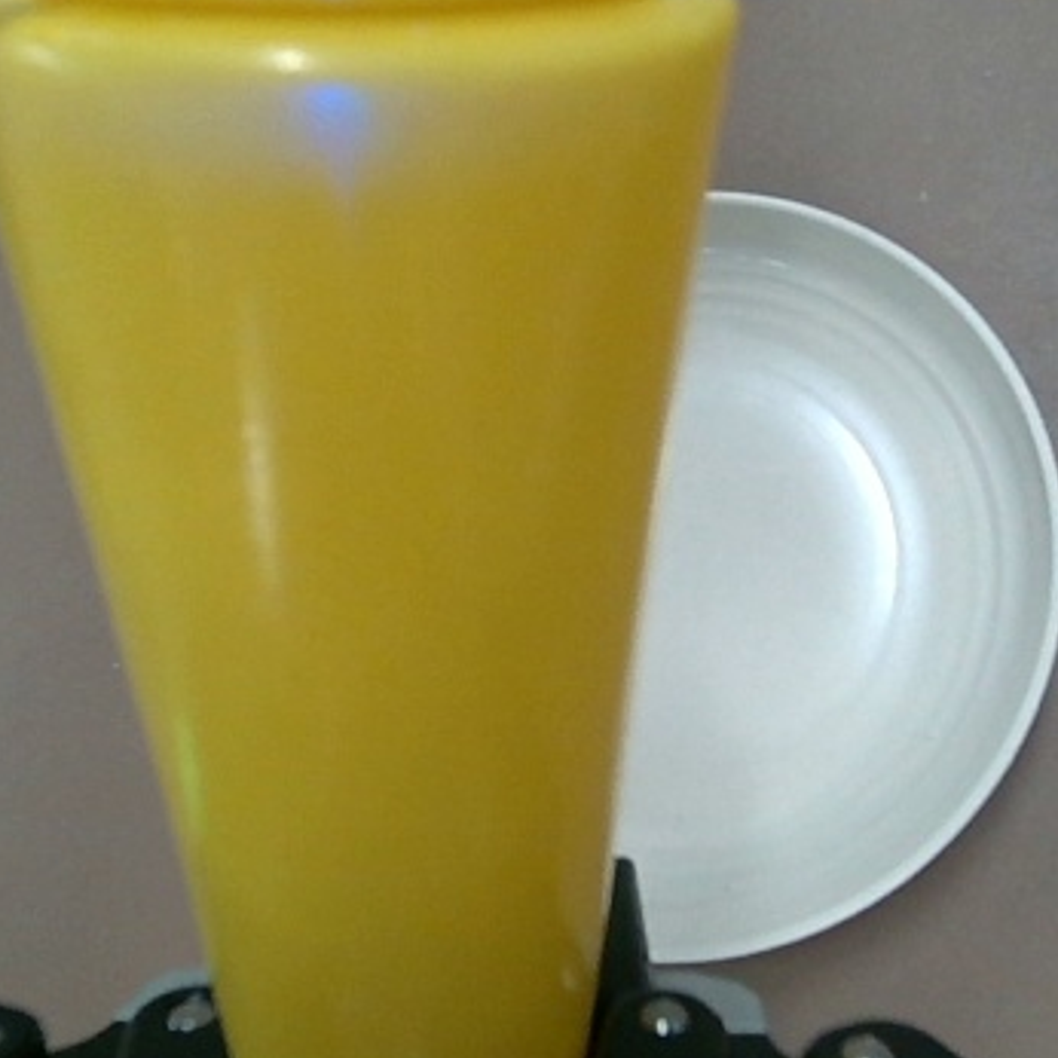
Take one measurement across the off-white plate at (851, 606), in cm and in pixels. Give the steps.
Physical size ≈ 16.6 cm
Opposite edges: (805, 932), (904, 251)
Apparent size = √((904 − 805)² + (932 − 251)²) = 688 px
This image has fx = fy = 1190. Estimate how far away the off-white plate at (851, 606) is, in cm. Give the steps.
Distance from the camera = focal length × physical size / apparent size = 1190 × 16.6 / 688 = 28.7 cm
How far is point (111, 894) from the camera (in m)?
0.355
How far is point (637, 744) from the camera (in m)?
0.307
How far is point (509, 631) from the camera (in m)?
0.074
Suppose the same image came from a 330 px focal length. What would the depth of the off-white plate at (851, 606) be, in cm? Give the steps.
Distance from the camera = focal length × physical size / apparent size = 330 × 16.6 / 688 = 8.0 cm
